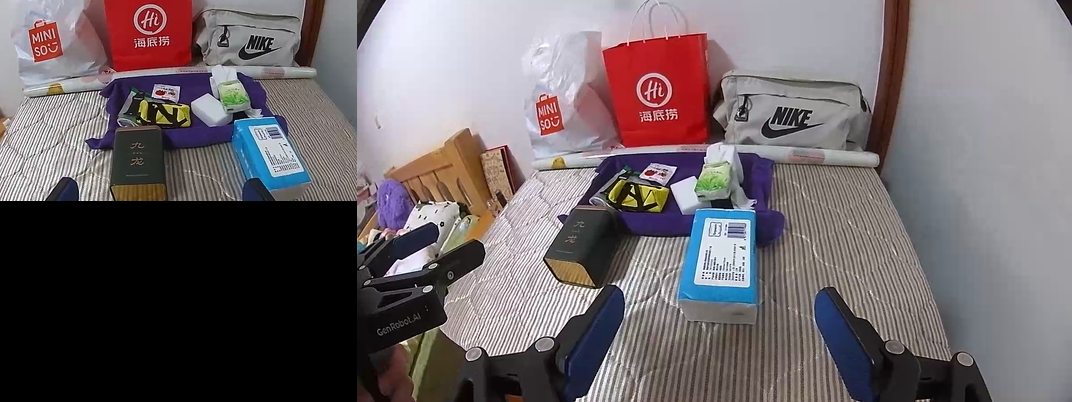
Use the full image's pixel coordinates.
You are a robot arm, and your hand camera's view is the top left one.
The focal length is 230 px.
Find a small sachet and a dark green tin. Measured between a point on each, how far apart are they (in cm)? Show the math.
Small sachet: at (165, 92), depth ≈ 54.9 cm
Dark green tin: at (138, 169), depth ≈ 32.2 cm
Difference in the image plane ≈ 14.1 cm
Depth difference = 54.9 - 32.2 = 22.7 cm
Straight-line distance = √(difference in the image plane² + depth difference²) = √(14.1² + 22.7²) = 26.7 cm
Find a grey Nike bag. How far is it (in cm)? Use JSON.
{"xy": [250, 38], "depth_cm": 58.7}
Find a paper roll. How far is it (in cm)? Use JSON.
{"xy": [276, 72], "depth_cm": 60.5}
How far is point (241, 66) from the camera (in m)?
0.607
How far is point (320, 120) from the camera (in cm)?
48.6
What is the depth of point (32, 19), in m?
0.471
